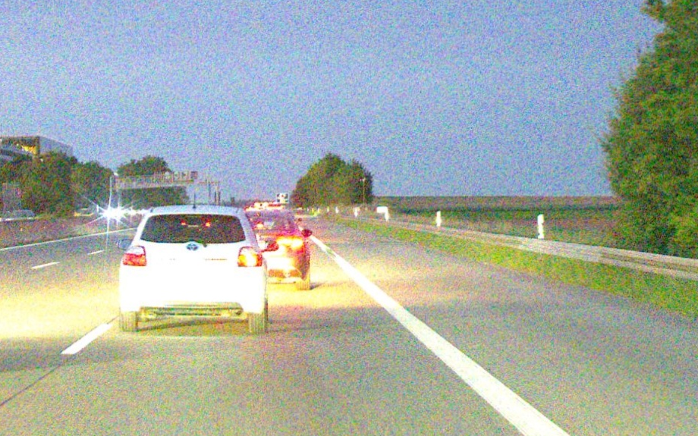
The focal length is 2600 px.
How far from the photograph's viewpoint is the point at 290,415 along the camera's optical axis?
18992 millimetres

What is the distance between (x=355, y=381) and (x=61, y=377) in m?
2.58

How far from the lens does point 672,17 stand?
5642cm

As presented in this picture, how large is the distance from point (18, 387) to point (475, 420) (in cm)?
464

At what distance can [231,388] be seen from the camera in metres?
21.7

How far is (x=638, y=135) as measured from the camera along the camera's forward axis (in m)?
62.3

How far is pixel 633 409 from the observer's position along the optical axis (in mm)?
19318

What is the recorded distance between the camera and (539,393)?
69.4 ft

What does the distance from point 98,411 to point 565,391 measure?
4283 mm

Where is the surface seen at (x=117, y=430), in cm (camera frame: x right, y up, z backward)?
(-157, -143, -1760)

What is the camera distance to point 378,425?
1817cm

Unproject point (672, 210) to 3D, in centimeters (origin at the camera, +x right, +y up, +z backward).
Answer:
(750, 17, -6043)

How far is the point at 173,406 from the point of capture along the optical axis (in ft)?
65.1

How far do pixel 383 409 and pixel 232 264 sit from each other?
381 inches

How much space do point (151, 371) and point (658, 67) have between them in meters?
39.9

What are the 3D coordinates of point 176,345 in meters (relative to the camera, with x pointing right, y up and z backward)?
(-1.88, -1.38, -28.23)

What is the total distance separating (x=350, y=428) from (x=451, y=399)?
2641mm

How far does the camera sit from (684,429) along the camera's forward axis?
1783 cm
